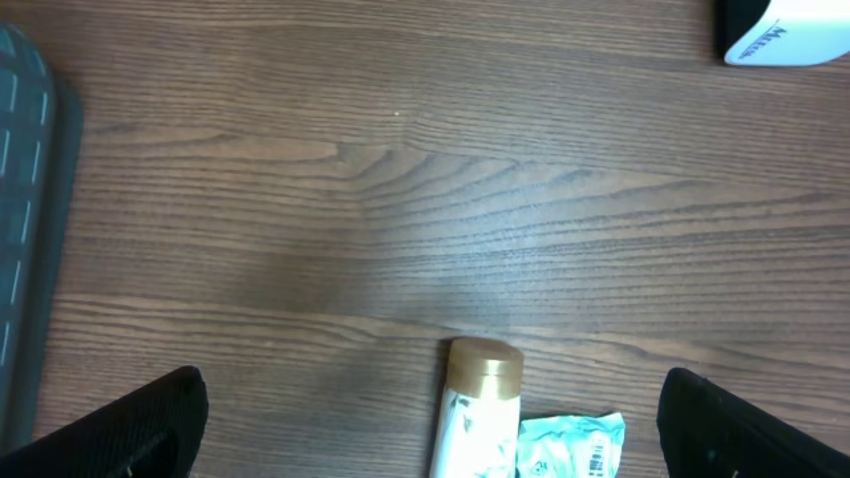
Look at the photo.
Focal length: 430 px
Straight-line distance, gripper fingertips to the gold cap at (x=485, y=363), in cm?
17 cm

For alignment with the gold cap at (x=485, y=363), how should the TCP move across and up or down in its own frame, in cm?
4 cm to the right and 11 cm down

